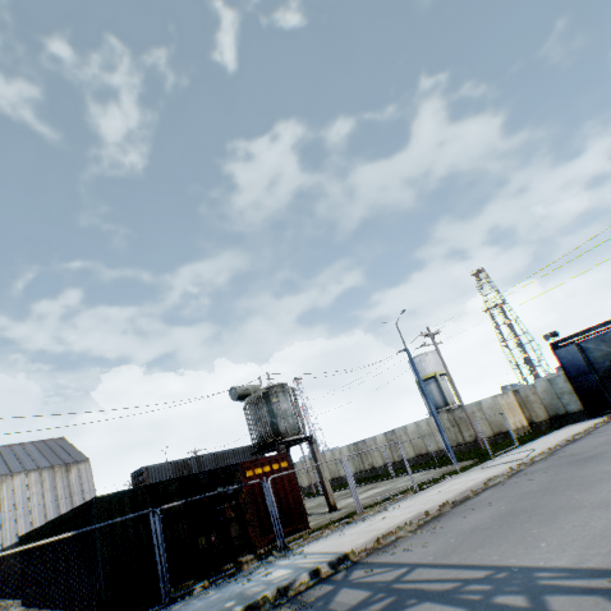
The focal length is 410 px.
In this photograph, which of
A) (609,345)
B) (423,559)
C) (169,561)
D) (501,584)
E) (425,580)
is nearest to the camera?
(501,584)

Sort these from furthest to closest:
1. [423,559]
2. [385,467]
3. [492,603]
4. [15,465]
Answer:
1. [15,465]
2. [385,467]
3. [423,559]
4. [492,603]

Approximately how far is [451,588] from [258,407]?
1484 cm

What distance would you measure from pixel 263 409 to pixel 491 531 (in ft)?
44.1

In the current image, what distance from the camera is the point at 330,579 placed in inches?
332

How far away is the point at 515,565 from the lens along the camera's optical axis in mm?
6423

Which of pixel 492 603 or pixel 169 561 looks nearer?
pixel 492 603

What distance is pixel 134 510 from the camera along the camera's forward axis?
464 inches

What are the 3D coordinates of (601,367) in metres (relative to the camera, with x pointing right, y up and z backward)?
(21.32, -4.76, -31.89)

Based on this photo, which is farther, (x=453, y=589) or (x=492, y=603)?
(x=453, y=589)

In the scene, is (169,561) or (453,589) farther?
(169,561)

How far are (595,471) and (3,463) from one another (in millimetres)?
59502

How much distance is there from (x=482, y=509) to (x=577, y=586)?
6.66 meters

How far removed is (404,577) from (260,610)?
2833mm

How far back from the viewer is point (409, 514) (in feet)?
40.9

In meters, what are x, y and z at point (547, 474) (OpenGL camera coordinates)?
(7.82, -5.64, -13.95)

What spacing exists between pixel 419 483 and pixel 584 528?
14.7 metres

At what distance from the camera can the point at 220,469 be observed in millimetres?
14361

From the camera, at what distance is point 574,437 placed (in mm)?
23354

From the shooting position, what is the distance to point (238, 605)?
757 centimetres

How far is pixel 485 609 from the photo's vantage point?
5.18 m

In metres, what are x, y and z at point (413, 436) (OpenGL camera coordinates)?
(9.59, -12.19, -37.86)

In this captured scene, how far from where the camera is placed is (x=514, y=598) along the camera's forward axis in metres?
5.27
